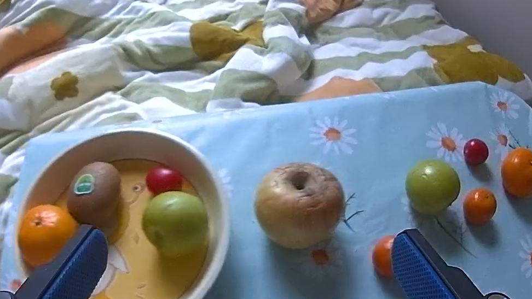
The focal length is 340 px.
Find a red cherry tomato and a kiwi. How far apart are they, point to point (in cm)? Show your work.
Red cherry tomato: at (163, 179), depth ≈ 28.9 cm
Kiwi: at (93, 196), depth ≈ 26.3 cm
Difference in the image plane ≈ 5.9 cm
Depth difference = 28.9 - 26.3 = 2.6 cm
Distance = sqrt(difference in the image plane^2 + depth difference^2) = sqrt(5.9^2 + 2.6^2) = 6.4 cm
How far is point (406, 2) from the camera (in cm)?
90.9
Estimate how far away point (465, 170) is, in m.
0.329
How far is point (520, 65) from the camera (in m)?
0.752
